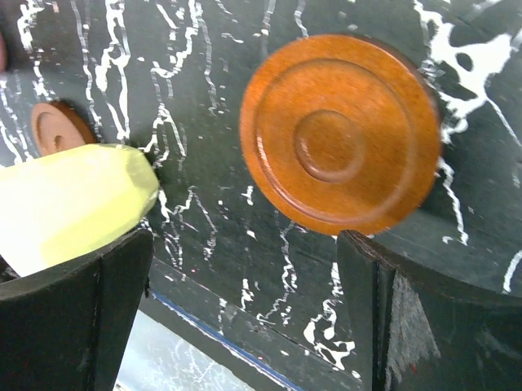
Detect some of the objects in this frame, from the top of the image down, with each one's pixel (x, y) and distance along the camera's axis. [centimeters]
1. small brown wooden disc: [55, 127]; 32.4 cm
2. small brown wooden disc: [338, 133]; 16.7 cm

